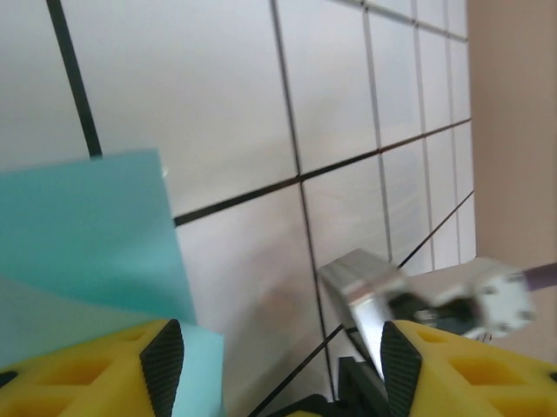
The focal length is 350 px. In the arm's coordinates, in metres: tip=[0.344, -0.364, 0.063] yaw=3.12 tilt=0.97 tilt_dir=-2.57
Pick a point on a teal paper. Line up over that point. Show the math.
Teal paper: pixel (88, 235)
Spot straight below the gripper: (171, 303)
Offset right in the picture: about -0.030 m
Offset up in the picture: about 0.026 m
Picture right, in the arm's axes = (cos(yaw), sin(yaw)) = (cos(3.12), sin(3.12)) = (-1.000, 0.022)
Picture up, in the arm's axes = (-sin(yaw), cos(yaw)) = (-0.022, -1.000)
Move = offset right * picture right + offset up * picture up = -0.030 * (-1.000, 0.022) + 0.026 * (-0.022, -1.000) = (0.029, -0.027) m
New position = tip + move = (0.344, -0.364) + (0.029, -0.027) = (0.373, -0.391) m
Length of the move = sqrt(0.029^2 + (-0.027)^2) = 0.040 m
Lined up to begin with (within 0.02 m)? 0.040 >= 0.02, so no
